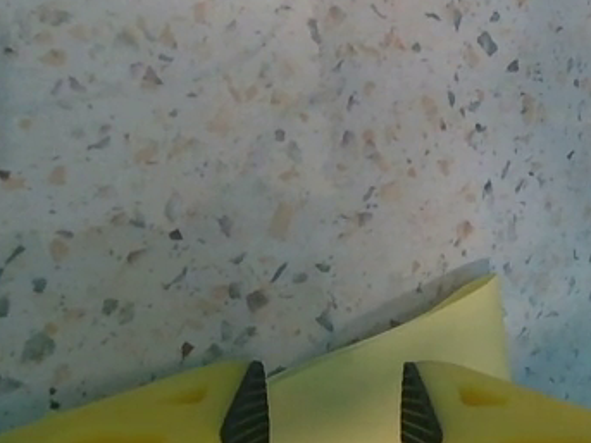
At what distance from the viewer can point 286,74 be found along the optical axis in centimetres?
9.4

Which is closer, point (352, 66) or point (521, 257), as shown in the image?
point (352, 66)

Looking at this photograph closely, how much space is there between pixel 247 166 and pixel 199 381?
0.094 feet

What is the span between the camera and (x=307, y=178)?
9.8 centimetres

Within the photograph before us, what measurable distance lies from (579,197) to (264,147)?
0.072 meters

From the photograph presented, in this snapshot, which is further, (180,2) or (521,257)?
(521,257)

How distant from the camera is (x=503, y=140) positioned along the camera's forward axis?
11.8 cm

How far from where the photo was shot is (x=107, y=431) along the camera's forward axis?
0.239 feet

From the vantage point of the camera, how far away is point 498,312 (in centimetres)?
12.3

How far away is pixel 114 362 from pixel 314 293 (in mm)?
30

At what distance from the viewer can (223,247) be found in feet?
0.305

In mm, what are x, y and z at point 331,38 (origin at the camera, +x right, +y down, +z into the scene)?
(5, -27, 96)

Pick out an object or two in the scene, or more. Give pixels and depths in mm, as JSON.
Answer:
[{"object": "sheet", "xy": [460, 336], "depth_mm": 118}]

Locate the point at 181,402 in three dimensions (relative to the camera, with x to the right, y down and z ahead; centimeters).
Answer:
(-1.3, 2.0, 8.0)

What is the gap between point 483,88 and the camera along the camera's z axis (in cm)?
11.4

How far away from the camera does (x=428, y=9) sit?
10.5 cm

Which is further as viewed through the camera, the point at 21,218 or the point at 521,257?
the point at 521,257
